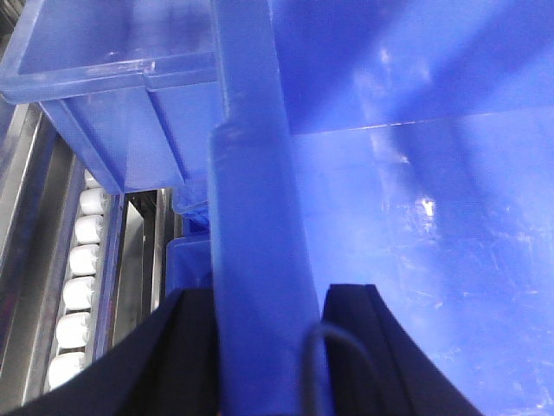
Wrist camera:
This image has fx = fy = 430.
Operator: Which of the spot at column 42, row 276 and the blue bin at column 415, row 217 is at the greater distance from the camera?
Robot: The spot at column 42, row 276, by depth.
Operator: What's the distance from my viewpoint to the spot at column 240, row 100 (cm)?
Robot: It's roughly 14.1 cm from the lens.
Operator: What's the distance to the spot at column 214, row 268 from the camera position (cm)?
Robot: Close to 10.5 cm.
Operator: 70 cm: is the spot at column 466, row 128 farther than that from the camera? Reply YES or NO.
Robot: NO
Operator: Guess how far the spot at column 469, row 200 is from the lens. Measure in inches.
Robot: I'd estimate 11.4 in.
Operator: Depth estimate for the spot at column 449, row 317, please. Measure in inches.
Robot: Depth: 10.4 in.
